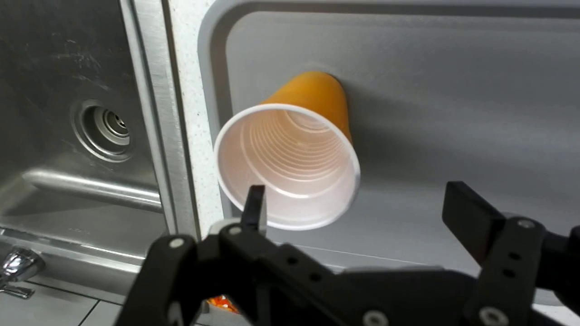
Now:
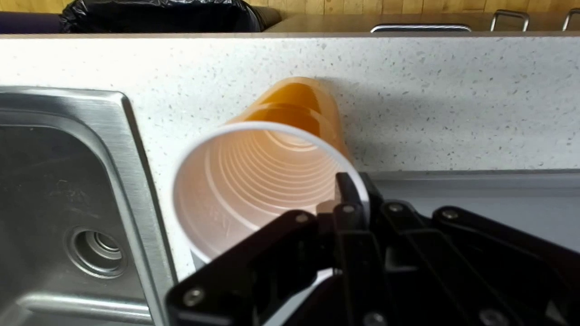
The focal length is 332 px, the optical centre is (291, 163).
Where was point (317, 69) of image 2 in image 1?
out of view
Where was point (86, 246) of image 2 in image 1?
[94, 127]
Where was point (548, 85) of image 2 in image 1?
out of view
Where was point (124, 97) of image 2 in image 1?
out of view
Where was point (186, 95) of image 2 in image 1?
out of view
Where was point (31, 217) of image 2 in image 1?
[39, 83]
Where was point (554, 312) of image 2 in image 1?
on the gripper
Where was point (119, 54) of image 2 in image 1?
out of view
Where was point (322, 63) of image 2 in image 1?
out of view
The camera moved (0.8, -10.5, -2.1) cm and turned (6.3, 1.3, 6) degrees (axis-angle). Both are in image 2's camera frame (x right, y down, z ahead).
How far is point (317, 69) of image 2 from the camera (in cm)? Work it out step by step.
In image 1: out of view, so can't triangulate
Depth by eye ≈ 26.4 cm
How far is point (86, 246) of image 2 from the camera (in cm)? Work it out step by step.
In image 1: (94, 127)
Lens distortion: small
Corrected for the turn = (94, 127) rotated by (-6.3, -1.3, -6) degrees = (83, 185)
Shift in y = 185 - 246 = -61 px
Pixels from centre = 185 - 163 = 22 px
Depth = (focal length * move down - pixels from centre * move ahead) / shift = (332 * (-10.5) - 22 * (-2.1)) / (-61) = (-3486 - (-46.2)) / (-61) = -3439.8 / (-61) = 56.4 cm
